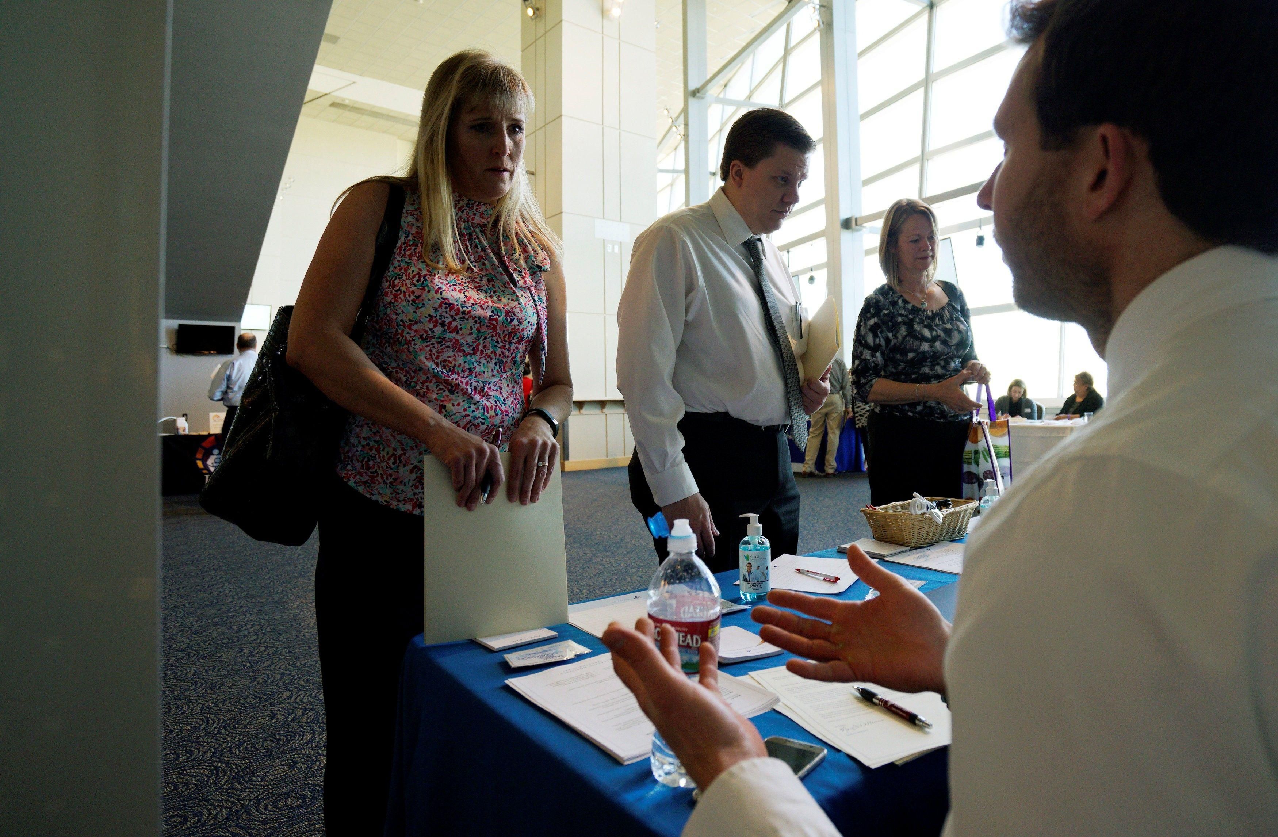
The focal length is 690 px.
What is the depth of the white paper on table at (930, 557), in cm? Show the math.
Edge pixels: (885, 557), (961, 571)
Actual size ≈ 17.9 cm
Size in the image = √((961 - 885)² + (571 - 557)²) = 77 px
Distance = focal length · actual size / size in the image = 690 · 17.9 / 77 = 160.4 cm
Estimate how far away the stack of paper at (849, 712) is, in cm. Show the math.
Edge pixels: (747, 676), (948, 710)
Actual size ≈ 24.3 cm
Size in the image = √((948 - 747)² + (710 - 676)²) = 204 px
Distance = focal length · actual size / size in the image = 690 · 24.3 / 204 = 82.2 cm
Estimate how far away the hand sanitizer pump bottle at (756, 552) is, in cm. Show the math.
Edge pixels: (754, 513), (754, 600)
Actual size ≈ 16.6 cm
Size in the image = 600 - 513 = 87 px
Distance = focal length · actual size / size in the image = 690 · 16.6 / 87 = 131.7 cm
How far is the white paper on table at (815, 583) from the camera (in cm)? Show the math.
Edge pixels: (770, 570), (857, 578)
Actual size ≈ 18.6 cm
Size in the image = √((857 - 770)² + (578 - 570)²) = 87 px
Distance = focal length · actual size / size in the image = 690 · 18.6 / 87 = 147.5 cm
